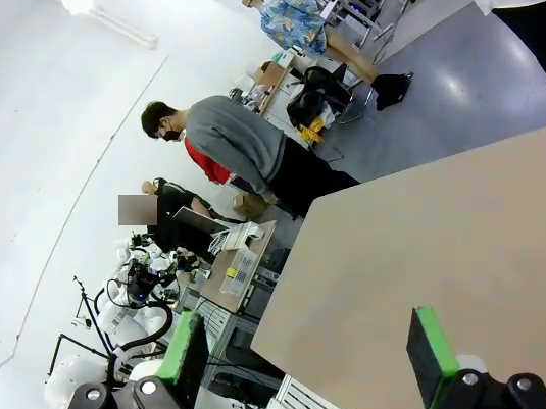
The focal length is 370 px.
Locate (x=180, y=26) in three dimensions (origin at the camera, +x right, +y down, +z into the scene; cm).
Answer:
(-113.1, -214.2, 399.8)

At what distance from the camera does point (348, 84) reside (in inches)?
170.53

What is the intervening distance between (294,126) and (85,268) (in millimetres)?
2907

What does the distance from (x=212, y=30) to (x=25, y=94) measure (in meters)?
2.355

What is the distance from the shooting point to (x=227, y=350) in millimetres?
2198

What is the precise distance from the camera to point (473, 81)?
7.477ft

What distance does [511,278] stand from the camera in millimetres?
478

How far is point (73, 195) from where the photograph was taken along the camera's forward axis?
3707 mm

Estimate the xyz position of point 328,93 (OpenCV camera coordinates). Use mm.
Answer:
(608, -1255, 4004)

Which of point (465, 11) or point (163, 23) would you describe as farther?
point (163, 23)

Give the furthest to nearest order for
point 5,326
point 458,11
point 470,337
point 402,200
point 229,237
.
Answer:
1. point 5,326
2. point 458,11
3. point 229,237
4. point 402,200
5. point 470,337

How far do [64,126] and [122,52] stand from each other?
3.763 ft

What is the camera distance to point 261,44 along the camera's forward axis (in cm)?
409.4

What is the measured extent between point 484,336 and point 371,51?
4.735 meters

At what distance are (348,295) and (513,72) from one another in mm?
2003

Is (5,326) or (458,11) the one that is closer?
(458,11)

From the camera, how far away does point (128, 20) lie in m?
3.986

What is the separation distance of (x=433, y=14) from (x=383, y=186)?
344.1cm

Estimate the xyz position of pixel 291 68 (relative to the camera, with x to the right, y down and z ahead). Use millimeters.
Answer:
(201, -1589, 4130)

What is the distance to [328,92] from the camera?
13.132ft

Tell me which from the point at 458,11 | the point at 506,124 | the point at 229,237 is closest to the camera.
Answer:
the point at 506,124

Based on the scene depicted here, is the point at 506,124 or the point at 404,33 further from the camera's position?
the point at 404,33

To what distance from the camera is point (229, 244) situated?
2615 millimetres
